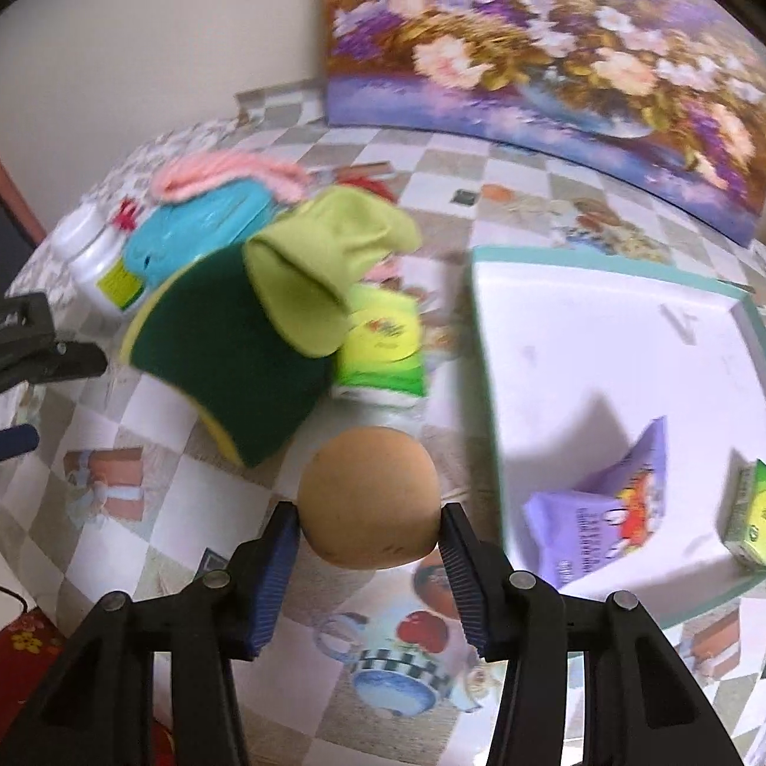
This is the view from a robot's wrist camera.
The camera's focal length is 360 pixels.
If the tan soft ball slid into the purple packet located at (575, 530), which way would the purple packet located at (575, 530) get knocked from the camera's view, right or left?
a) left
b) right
b
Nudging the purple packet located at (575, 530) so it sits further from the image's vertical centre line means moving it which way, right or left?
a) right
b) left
a
